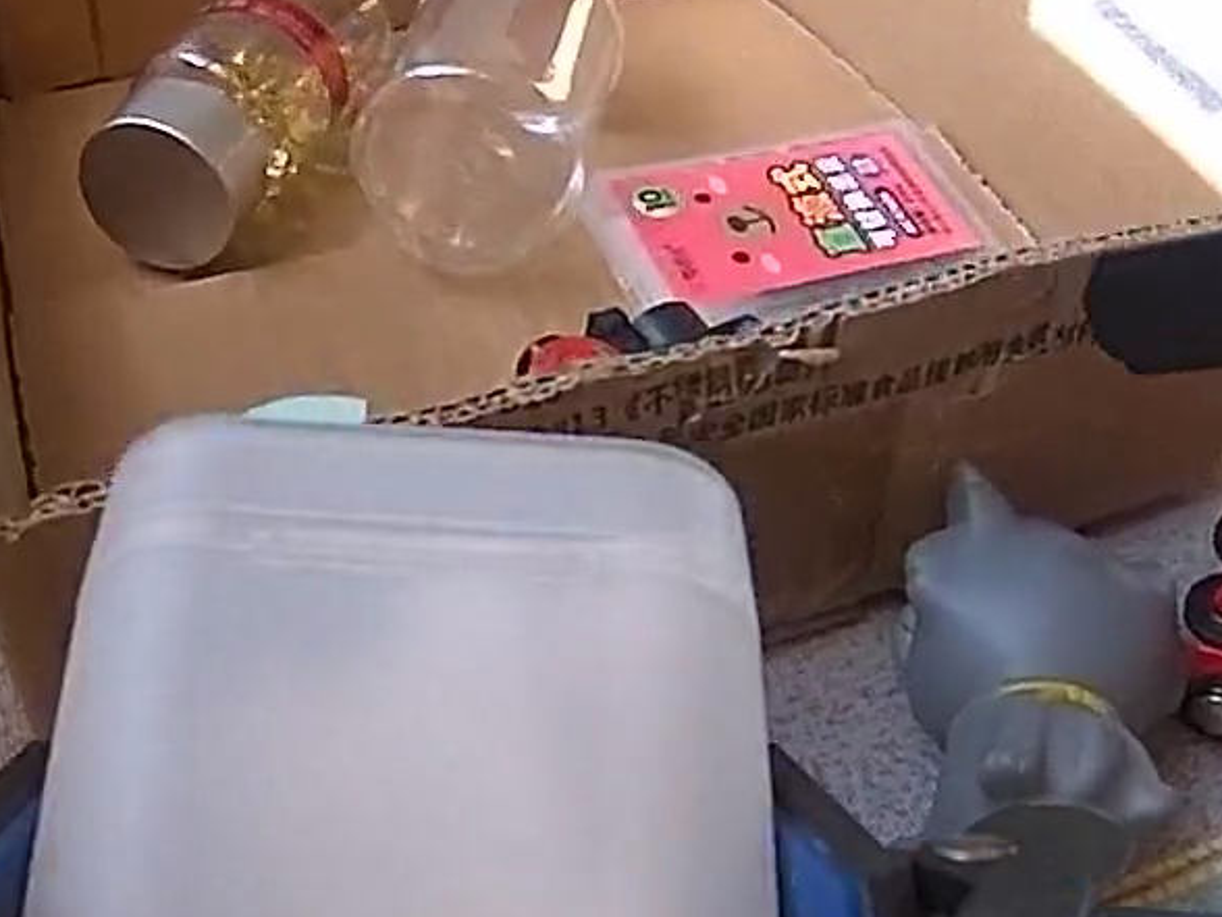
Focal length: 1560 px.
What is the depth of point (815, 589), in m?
0.284
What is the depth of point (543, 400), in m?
0.231
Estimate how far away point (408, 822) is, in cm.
11.4
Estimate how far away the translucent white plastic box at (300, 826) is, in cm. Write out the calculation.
Real size ≈ 5.7 cm
Opposite edges: (38, 831), (769, 819)
Apparent size = sqrt((769 - 38)^2 + (831 - 819)^2) = 731 px
Depth = focal length * real size / apparent size = 1560 * 5.7 / 731 = 12.2 cm
